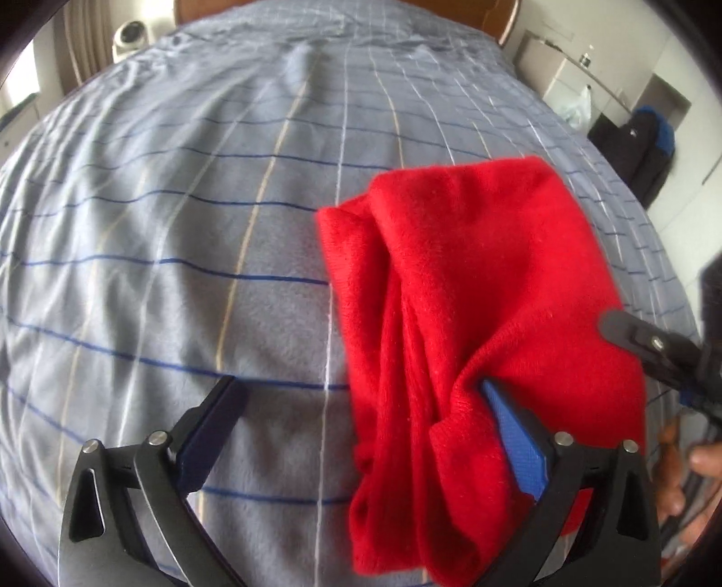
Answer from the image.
Q: What's the range from the camera to point <138, 226>? (in centimetres)
A: 12.6 centimeters.
Q: Please estimate how far point <419, 329> lies from point <350, 162>. (in centimetres)
A: 13.6 centimeters.
Q: Tell me the distance from the viewpoint to point <580, 325>. (in centimetres)
A: 10.9 centimeters.
Q: Measured from the camera, is point <432, 477> farther than point <419, 329>?
A: No.
Q: Need depth of point <350, 162> from the camera. (in centimetres)
A: 18.4 centimeters.
Q: Which is further off, point <187, 344> or point <445, 74>?
A: Point <445, 74>.
